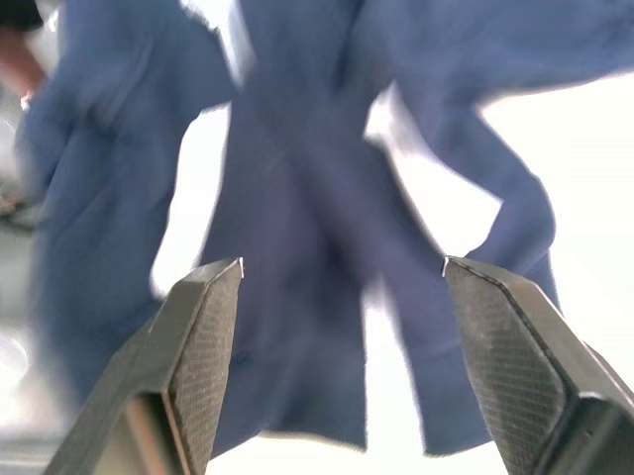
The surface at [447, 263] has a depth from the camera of 102 millimetres.
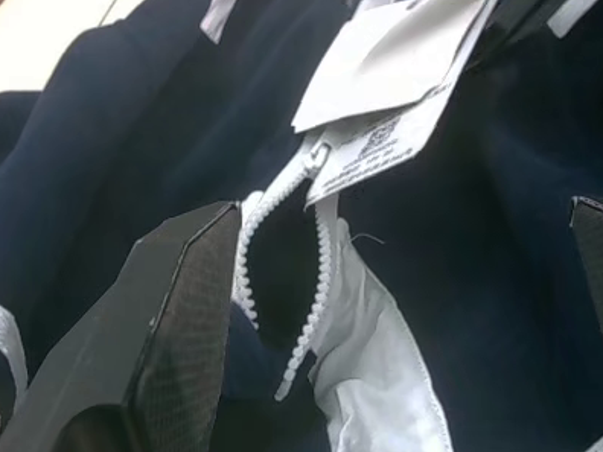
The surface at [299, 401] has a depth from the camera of 177 millimetres.
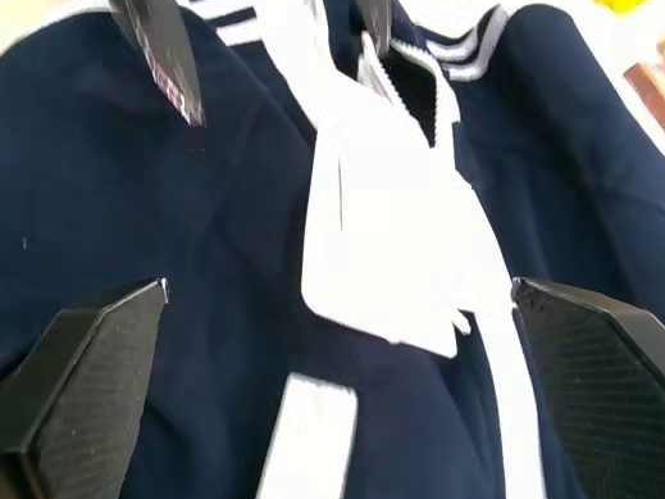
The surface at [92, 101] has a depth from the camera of 155 millimetres.
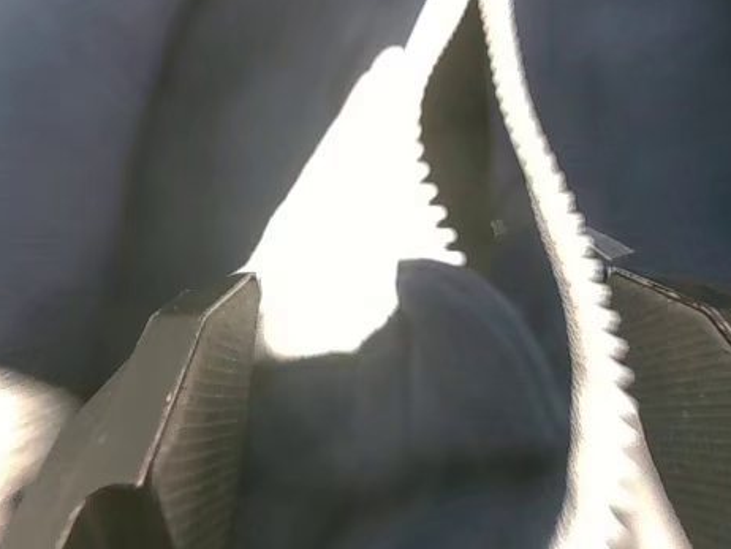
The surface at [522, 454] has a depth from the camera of 81 millimetres.
